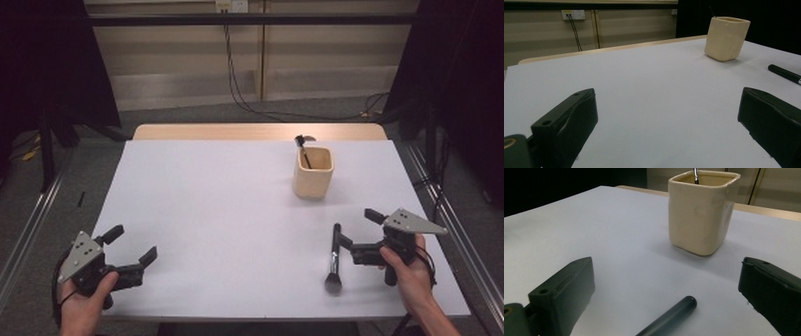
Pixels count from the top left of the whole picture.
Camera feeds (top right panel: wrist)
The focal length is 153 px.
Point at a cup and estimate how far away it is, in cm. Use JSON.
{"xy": [727, 38], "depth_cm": 39.5}
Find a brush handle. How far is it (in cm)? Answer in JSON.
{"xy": [783, 73], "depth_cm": 36.7}
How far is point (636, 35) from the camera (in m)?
1.65
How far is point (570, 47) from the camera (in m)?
1.34
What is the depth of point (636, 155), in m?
0.18
